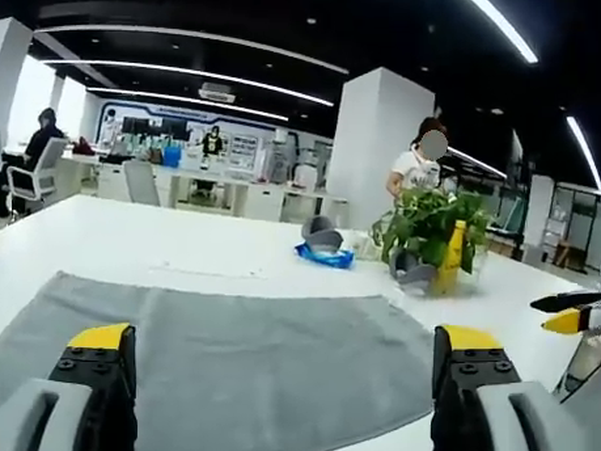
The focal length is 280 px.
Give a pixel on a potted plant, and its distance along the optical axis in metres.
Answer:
(423, 226), 0.746 metres

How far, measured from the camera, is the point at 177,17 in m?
2.624

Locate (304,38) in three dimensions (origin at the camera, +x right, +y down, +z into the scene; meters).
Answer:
(0.064, -2.454, 3.063)

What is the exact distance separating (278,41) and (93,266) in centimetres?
384.6

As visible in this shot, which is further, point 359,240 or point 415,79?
point 415,79

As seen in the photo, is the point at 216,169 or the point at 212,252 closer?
the point at 212,252

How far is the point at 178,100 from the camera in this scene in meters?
4.986

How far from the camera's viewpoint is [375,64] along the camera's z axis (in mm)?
3388

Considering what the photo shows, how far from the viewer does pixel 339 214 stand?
3.778 metres

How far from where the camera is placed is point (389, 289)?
69.2cm

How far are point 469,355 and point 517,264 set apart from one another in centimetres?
172.4

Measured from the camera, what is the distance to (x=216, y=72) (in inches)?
183.05

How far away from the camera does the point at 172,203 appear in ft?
9.440

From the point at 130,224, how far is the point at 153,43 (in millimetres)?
4409

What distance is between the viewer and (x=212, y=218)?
41.85 inches

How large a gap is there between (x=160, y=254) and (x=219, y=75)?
5240mm

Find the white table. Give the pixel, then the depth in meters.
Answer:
(148, 245), 0.631 meters

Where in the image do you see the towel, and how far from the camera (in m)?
(214,370), 0.298 m

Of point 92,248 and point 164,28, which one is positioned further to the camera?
point 164,28

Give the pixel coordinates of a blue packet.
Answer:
[325,256]

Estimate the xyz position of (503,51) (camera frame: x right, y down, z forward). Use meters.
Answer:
(2.309, -1.866, 1.997)

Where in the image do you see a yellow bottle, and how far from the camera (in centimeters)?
(453, 254), 68.1 centimeters
